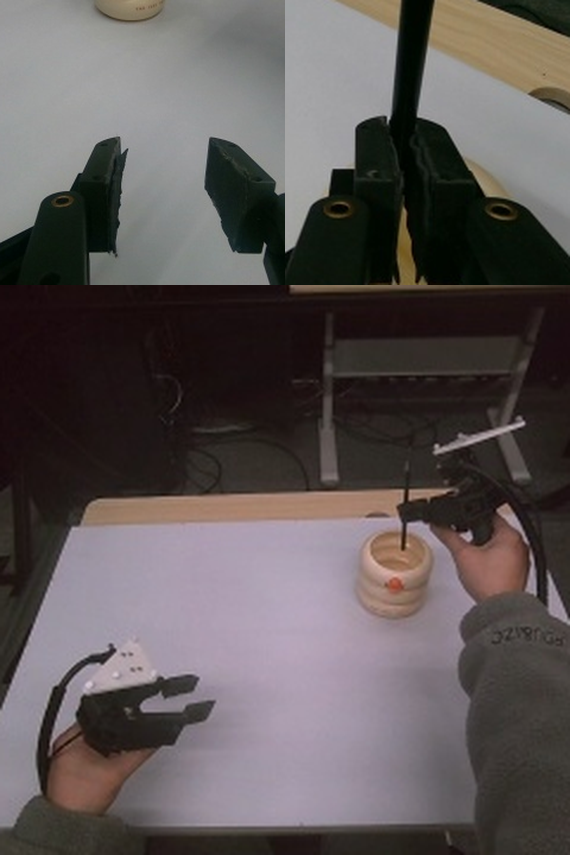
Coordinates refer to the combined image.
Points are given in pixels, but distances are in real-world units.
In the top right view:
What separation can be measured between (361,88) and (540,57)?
169 millimetres

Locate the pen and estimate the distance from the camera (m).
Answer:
(415,21), 0.078 m

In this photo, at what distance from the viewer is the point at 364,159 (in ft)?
0.277

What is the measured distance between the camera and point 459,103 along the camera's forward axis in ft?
1.048

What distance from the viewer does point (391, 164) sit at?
8.3 cm

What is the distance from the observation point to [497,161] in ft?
0.970

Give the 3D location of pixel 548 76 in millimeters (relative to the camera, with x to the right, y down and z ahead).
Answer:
(104, -59, 360)

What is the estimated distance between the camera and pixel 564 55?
37.2cm

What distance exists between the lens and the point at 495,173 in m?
0.291

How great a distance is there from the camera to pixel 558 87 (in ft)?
1.163

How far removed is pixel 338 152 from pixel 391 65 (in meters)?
0.092

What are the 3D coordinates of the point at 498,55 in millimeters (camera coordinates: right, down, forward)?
(65, -82, 371)

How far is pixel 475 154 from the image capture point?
11.75 inches

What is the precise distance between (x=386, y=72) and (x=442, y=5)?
0.123 metres

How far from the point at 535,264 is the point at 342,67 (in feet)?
0.983

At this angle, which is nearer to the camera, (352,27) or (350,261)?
(350,261)

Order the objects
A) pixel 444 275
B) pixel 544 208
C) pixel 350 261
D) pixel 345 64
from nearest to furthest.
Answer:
1. pixel 350 261
2. pixel 444 275
3. pixel 544 208
4. pixel 345 64

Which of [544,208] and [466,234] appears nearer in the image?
[466,234]
